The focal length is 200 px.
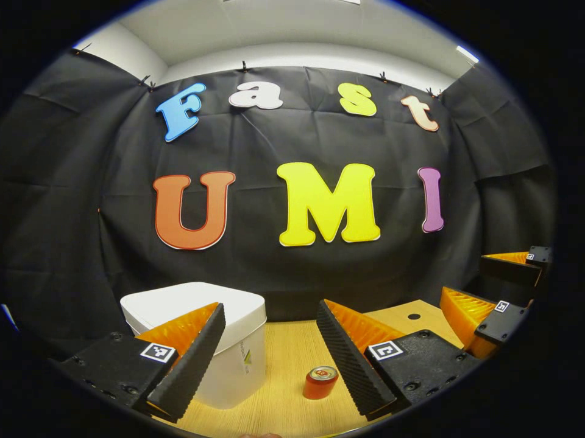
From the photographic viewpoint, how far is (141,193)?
1.783 feet

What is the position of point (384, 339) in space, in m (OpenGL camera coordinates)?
(0.054, -0.075, -0.080)

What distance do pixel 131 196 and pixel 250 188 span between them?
0.455 metres

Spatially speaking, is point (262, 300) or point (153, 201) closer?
point (262, 300)

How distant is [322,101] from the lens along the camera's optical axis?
686 millimetres

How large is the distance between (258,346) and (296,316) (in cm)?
39.1

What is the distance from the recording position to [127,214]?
1.696 ft

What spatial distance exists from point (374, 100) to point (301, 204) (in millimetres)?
712

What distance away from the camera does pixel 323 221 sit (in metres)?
0.611

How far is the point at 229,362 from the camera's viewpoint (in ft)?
0.608

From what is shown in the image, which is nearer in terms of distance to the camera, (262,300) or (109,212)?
(262,300)

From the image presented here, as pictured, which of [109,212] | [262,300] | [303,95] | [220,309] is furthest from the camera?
[303,95]

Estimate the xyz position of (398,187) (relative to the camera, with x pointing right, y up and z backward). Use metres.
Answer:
(0.412, 0.140, -0.664)

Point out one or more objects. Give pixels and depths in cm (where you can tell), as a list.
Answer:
- white garbage bin [226, 340]: 18.5 cm
- wooden desktop [287, 365]: 37.4 cm
- pop can [320, 382]

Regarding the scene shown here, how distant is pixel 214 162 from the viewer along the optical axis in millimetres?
606

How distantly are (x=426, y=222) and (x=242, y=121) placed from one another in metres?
0.830

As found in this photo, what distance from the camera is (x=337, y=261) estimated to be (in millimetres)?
607

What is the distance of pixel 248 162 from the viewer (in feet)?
2.019
